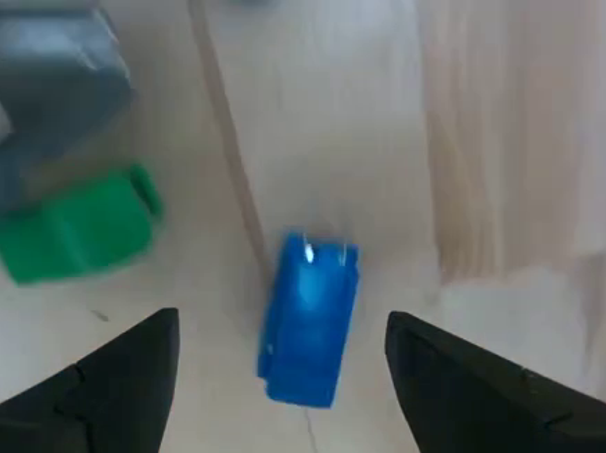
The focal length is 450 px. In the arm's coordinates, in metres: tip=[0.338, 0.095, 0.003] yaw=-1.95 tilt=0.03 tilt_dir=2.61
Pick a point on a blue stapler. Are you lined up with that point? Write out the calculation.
Blue stapler: at (316, 279)
Going straight down, the gripper lands at: (286, 327)
Offset right in the image ≈ 0.007 m
Offset up in the image ≈ 0.012 m
Image right, in the arm's axes = (cos(yaw), sin(yaw)) = (cos(-1.95), sin(-1.95)) = (-0.370, -0.929)
Image up, in the arm's axes = (-sin(yaw), cos(yaw)) = (0.929, -0.370)
Move = offset right * image right + offset up * image up = 0.007 * (-0.370, -0.929) + 0.012 * (0.929, -0.370) = (0.009, -0.011) m
Target = tip + move = (0.338, 0.095) + (0.009, -0.011) = (0.347, 0.084) m
Distance to move = sqrt(0.009^2 + (-0.011)^2) = 0.014 m
Lined up (within 0.02 m)? 0.014 < 0.02, so yes
